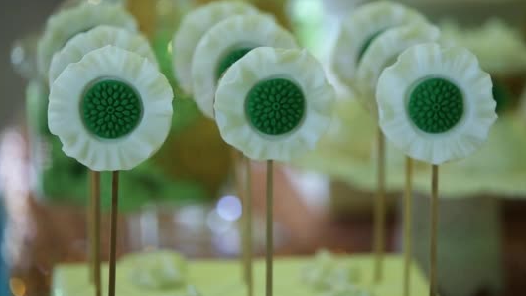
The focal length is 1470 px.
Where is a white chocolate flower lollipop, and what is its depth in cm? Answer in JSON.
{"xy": [110, 109], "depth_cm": 61.7}
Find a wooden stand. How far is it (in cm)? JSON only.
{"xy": [379, 207], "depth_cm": 75.1}
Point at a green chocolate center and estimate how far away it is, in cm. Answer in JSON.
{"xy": [111, 109], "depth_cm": 61.7}
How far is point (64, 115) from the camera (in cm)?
61.2
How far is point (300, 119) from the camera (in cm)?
63.0
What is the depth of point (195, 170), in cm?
94.6
